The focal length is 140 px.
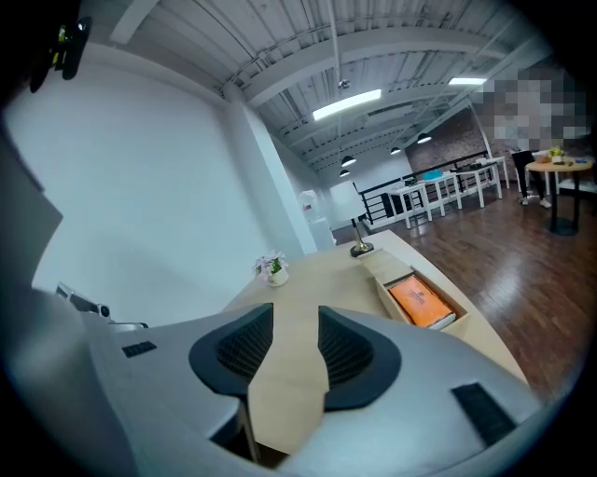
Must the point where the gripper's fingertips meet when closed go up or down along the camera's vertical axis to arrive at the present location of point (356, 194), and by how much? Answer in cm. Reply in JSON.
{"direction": "up", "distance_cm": 25.3}

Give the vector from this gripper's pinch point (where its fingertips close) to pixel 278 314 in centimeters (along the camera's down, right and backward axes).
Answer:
(25.9, -5.4, -40.7)

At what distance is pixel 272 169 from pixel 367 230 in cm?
296.8

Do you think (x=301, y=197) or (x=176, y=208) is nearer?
(x=176, y=208)

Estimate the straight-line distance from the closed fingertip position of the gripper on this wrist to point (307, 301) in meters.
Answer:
0.472

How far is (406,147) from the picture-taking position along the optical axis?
4.147 meters

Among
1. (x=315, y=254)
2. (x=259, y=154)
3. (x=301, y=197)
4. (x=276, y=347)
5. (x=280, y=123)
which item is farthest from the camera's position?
(x=280, y=123)

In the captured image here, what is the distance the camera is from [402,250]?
55.2 centimetres

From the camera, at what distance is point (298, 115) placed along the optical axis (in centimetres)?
246.5

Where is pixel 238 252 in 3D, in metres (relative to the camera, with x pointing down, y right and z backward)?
(0.117, -0.402, -0.977)

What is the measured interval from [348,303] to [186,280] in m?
0.732

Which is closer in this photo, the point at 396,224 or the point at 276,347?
the point at 276,347

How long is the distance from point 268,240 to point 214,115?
1483mm

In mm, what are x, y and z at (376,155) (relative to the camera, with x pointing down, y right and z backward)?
(-3017, 3072, -4392)

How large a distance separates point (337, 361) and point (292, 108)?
128.40 inches

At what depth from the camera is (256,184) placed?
1363 mm

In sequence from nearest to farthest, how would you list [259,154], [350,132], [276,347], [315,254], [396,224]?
[276,347] → [315,254] → [259,154] → [396,224] → [350,132]

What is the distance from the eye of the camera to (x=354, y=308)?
389 mm

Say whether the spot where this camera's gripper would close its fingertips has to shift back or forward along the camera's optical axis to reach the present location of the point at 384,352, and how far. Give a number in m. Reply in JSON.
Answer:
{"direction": "back", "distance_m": 0.058}

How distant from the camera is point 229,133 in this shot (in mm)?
1270

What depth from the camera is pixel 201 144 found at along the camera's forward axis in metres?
0.883

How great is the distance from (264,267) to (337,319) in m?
0.631

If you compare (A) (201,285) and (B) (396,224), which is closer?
(A) (201,285)

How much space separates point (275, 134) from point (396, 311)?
11.324 ft

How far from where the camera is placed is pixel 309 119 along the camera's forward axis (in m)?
2.703

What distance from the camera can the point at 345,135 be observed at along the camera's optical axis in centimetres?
397.3

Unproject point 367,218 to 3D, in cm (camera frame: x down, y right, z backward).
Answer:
(-50.2, 213.4, -377.3)
